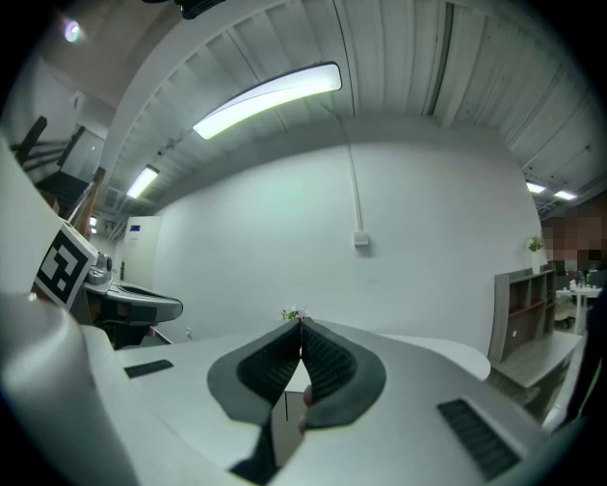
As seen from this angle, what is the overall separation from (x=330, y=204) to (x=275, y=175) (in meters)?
0.623

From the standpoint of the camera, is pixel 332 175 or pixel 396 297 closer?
pixel 396 297

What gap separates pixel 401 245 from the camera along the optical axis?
81.2cm

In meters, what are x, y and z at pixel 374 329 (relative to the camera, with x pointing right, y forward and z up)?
(0.428, 0.753, -0.519)

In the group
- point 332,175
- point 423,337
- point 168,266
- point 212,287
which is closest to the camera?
point 423,337

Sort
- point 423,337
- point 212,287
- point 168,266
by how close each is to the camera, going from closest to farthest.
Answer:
point 423,337
point 212,287
point 168,266

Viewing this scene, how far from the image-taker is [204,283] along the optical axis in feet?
4.182

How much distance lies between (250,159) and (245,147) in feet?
0.980

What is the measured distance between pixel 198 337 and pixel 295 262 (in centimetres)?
135.6

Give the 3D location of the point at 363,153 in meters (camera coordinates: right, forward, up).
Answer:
(0.481, 1.024, 0.716)

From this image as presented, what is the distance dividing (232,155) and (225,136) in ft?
0.876

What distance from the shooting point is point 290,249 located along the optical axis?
1047 millimetres

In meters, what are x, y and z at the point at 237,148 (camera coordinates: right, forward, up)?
(-0.819, 1.559, 1.177)

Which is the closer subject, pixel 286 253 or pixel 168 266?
pixel 286 253

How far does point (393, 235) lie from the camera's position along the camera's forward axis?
0.840 meters

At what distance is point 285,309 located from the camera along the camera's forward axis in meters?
0.725

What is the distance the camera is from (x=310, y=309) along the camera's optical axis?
2.974 feet

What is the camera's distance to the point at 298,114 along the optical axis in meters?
1.149

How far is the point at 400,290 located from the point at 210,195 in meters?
2.056

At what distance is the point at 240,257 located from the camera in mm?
1182

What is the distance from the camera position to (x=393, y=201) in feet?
2.890

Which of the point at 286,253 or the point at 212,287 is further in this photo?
the point at 212,287

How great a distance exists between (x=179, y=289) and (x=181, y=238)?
655mm
